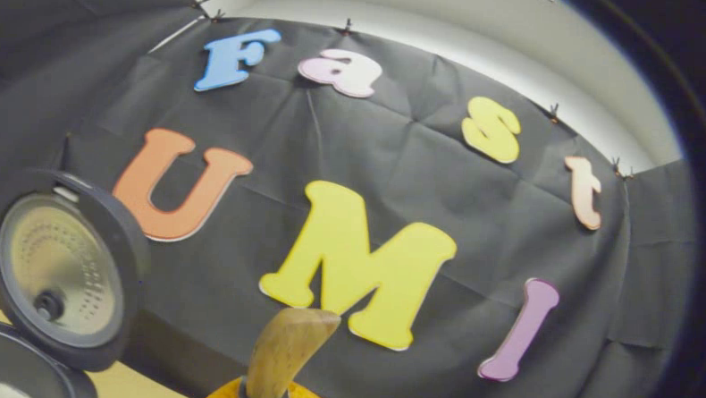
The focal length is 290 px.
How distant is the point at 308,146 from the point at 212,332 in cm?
55.4

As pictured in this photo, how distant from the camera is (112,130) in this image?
0.681 m

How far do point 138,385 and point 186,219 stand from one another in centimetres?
46.1

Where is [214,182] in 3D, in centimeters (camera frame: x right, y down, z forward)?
(-33.0, -5.9, 66.5)

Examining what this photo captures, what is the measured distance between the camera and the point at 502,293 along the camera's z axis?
0.622m

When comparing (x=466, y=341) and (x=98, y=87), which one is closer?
(x=466, y=341)

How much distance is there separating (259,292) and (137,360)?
36.7 centimetres

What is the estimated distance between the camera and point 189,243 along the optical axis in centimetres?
57.9

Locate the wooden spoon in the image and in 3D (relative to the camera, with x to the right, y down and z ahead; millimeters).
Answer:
[283, 348], at (-23, 62, 93)

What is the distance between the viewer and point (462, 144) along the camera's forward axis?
0.816 meters

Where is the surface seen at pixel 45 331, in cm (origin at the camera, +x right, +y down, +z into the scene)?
(-33.6, 14.6, 15.5)

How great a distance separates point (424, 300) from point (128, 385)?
687mm

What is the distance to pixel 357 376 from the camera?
51.0 centimetres

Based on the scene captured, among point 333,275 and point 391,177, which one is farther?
point 391,177

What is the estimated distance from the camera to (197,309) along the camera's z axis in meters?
0.513

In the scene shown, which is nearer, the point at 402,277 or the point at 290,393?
the point at 290,393

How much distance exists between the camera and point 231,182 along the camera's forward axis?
0.671 meters

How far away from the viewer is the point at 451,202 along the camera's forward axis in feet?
2.360
